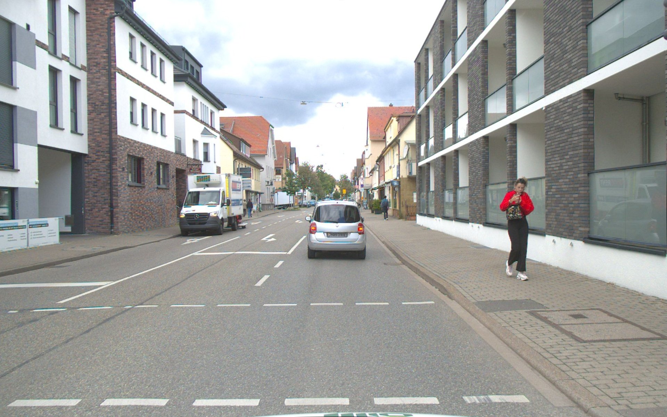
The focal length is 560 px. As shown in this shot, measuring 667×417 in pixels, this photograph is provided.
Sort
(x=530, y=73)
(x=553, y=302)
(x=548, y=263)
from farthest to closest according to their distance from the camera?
(x=530, y=73) > (x=548, y=263) > (x=553, y=302)

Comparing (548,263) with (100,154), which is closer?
(548,263)

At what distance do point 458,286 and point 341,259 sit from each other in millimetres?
6336

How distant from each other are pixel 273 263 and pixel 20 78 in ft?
41.8

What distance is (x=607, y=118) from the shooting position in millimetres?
11293

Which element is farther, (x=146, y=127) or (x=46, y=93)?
(x=146, y=127)

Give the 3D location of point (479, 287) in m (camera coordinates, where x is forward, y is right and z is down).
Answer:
(9.19, 2.31, 1.28)

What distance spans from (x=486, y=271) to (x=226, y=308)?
548cm

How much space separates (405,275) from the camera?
1198cm

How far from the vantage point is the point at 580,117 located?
34.8 feet

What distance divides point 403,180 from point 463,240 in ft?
74.4

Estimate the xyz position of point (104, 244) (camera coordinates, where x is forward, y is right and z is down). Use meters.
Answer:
(20.86, -8.73, 1.41)

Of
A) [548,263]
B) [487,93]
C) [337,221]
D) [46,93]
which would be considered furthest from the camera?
[46,93]

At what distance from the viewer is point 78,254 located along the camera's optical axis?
17.4 m

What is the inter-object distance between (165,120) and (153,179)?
4.27m

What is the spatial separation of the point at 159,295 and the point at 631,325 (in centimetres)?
700

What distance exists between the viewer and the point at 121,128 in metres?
25.9

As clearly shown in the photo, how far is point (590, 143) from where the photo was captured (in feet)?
34.0

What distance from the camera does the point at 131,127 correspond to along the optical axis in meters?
27.4

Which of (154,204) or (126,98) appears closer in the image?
(126,98)

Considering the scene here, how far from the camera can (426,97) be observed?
30.0 m

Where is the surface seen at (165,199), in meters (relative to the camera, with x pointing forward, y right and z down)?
(32.66, -10.07, -0.32)

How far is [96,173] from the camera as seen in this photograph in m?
25.6
